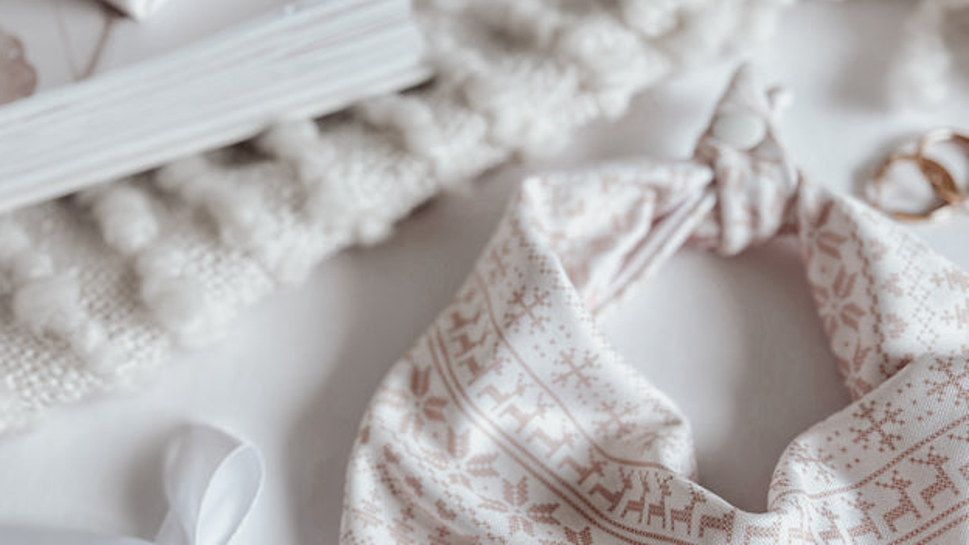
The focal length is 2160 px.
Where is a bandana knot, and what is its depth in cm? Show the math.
Position in the image: (747, 168)
Opposite edges: (741, 252), (750, 69)
Size in the image = √((750 − 741)² + (252 − 69)²) = 183 px
True size ≈ 4.3 cm
Distance from the camera = focal length × true size ÷ size in the image = 2160 × 4.3 ÷ 183 = 50.8 cm
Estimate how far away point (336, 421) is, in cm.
50.4
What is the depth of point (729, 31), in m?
0.54
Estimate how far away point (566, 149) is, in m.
0.55
